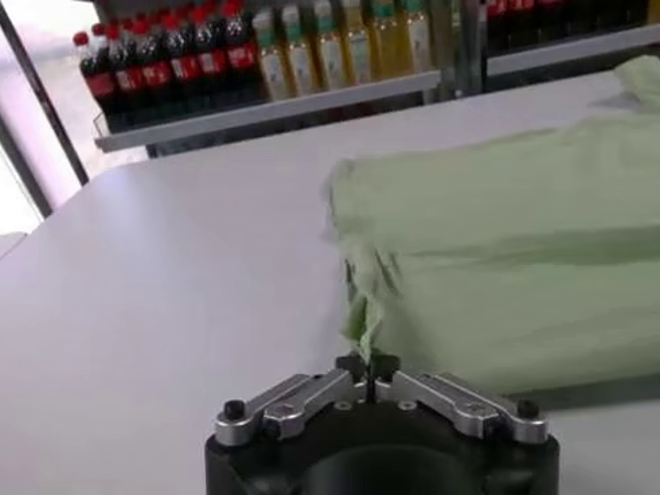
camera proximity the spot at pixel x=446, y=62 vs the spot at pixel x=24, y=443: the spot at pixel x=24, y=443
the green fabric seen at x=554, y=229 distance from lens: 31 centimetres
